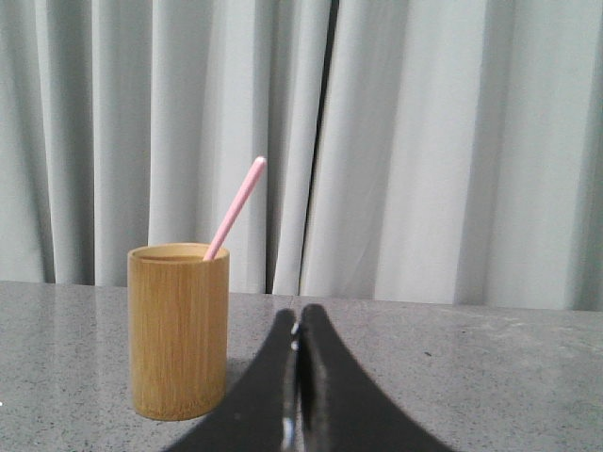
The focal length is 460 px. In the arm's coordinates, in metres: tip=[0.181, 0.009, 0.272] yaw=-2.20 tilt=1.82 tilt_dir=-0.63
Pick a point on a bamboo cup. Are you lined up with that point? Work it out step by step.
Bamboo cup: pixel (176, 289)
Going straight down, the gripper lands: below the picture
Offset right in the picture ≈ -0.102 m
Offset up in the picture ≈ 0.236 m
Picture right, in the arm's axes = (cos(yaw), sin(yaw)) = (cos(-2.20), sin(-2.20)) = (-0.589, -0.808)
Picture up, in the arm's axes = (-sin(yaw), cos(yaw)) = (0.808, -0.589)
Move = offset right · picture right + offset up · picture up = -0.102 · (-0.589, -0.808) + 0.236 · (0.808, -0.589) = (0.251, -0.057) m
New position = tip + move = (0.181, 0.009) + (0.251, -0.057) = (0.432, -0.048) m
Distance to move = √(0.251² + (-0.057)²) = 0.257 m
Lined up (within 0.02 m)? 0.257 ≥ 0.02, so no
